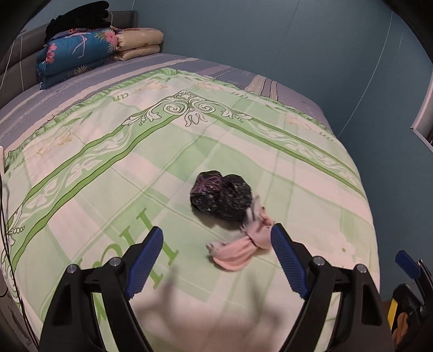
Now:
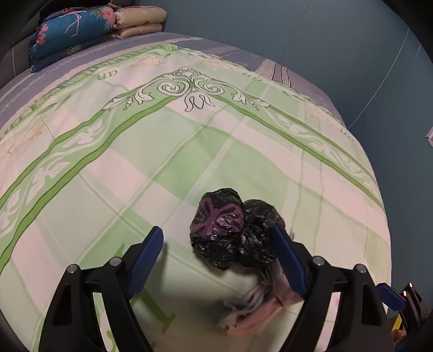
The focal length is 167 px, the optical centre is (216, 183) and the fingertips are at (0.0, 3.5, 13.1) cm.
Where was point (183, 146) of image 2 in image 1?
[185, 149]
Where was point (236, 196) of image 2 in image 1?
[218, 173]
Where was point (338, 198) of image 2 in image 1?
[310, 184]
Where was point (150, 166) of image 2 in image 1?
[163, 162]
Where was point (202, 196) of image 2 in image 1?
[197, 176]
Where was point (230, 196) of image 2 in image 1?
[214, 173]
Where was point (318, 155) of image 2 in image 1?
[293, 153]
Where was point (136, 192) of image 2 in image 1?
[154, 178]
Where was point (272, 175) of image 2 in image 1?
[249, 166]
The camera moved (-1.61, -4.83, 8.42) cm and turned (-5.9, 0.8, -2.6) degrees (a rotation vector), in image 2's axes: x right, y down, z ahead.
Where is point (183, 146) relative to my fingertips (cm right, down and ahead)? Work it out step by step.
Match in image 1: (185, 149)
Lens distortion: small
Without the rotation = (185, 149) rotated by (5.9, -0.8, 2.6) degrees = (184, 129)
Parallax in y = 129 - 146 = -17 px
Pixels from centre = 129 - 183 = -54 px
Depth = (focal length * move down - pixels from centre * move ahead) / parallax = (167 * (-4.83) - (-54) * 8.42) / (-17) = (-806.61 - (-454.68)) / (-17) = -351.93 / (-17) = 20.7 cm
Right of the camera: about -4.2 cm
Down from the camera: about -4.8 cm
From the fingertips = (right, down, depth) - fingertips = (-4.2, -4.8, 20.7) - (0.0, 3.5, 13.1) = (-4.2, -8.3, 7.6) cm
Between the fingers? no
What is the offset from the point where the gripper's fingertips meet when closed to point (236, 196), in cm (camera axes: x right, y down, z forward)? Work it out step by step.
Match in image 1: (218, 173)
Lens distortion: small
Without the rotation = (218, 173) rotated by (5.9, -0.8, 2.6) degrees = (217, 156)
Parallax in y = 156 - 196 = -40 px
Pixels from centre = 156 - 183 = -27 px
Depth = (focal length * move down - pixels from centre * move ahead) / parallax = (167 * (-4.83) - (-27) * 8.42) / (-40) = (-806.61 - (-227.34)) / (-40) = -579.27 / (-40) = 14.5 cm
Right of the camera = (x - centre x) * depth / focal length = (236 - 216) * 14.5 / 167 = 1.7 cm
Down from the camera = (y - centre y) * depth / focal length = (196 - 183) * 14.5 / 167 = 1.1 cm
From the fingertips = (right, down, depth) - fingertips = (1.7, 1.1, 14.5) - (0.0, 3.5, 13.1) = (1.7, -2.4, 1.4) cm
Between the fingers? no
